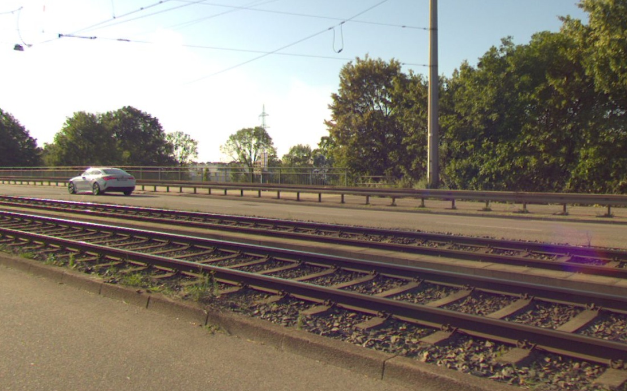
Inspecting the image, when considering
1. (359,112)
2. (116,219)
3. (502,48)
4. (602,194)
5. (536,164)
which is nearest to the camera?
(116,219)

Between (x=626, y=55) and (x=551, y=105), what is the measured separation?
441 centimetres

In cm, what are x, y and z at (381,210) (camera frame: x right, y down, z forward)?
(260, 57, 2153)

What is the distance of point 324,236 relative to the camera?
39.0 feet

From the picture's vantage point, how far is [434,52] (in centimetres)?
2519

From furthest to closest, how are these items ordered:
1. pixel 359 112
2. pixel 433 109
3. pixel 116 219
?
pixel 359 112 > pixel 433 109 > pixel 116 219

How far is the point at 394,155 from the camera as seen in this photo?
32.4 meters

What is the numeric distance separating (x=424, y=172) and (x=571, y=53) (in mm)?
8798

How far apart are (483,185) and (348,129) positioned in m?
9.76

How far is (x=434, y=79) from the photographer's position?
995 inches

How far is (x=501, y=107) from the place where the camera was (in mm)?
22987

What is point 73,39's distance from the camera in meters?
20.1

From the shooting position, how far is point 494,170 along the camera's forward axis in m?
23.1

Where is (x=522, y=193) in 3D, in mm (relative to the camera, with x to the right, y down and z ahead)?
(8300, -66, 22041)

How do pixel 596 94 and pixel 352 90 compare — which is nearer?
pixel 596 94

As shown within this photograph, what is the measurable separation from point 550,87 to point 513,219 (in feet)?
24.1

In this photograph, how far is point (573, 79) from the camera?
21.7m

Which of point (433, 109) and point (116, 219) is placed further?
point (433, 109)

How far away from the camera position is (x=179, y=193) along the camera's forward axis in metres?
32.5

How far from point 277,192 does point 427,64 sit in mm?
8808

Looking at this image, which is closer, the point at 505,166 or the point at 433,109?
the point at 505,166

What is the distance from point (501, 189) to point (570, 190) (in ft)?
9.32

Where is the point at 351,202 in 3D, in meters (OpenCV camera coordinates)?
(1.76, 0.29, 25.51)
